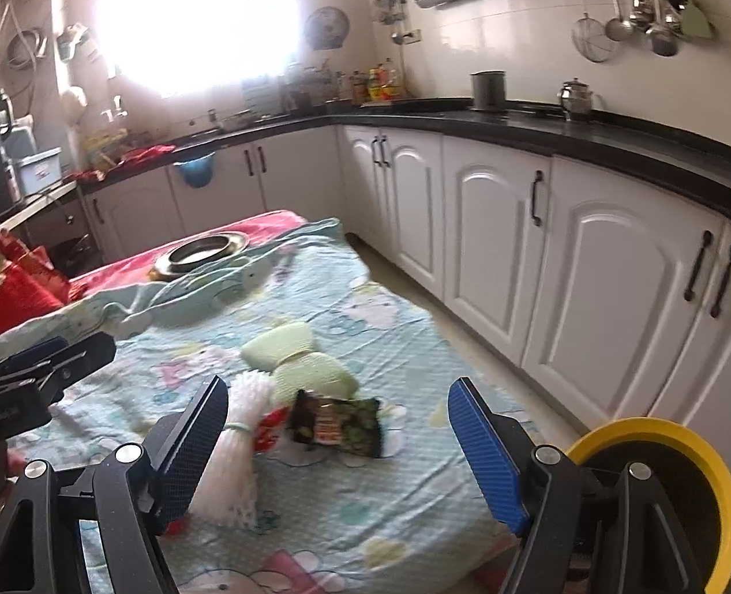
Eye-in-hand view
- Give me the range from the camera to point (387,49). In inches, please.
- 71.3 in, roughly.
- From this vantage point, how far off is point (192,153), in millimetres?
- Estimated at 1350 mm.
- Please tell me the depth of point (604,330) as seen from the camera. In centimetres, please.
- 62.8 cm, roughly.
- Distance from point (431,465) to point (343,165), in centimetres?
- I get 162.8 cm.
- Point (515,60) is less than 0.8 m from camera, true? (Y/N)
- N
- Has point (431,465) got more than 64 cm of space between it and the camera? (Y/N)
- N
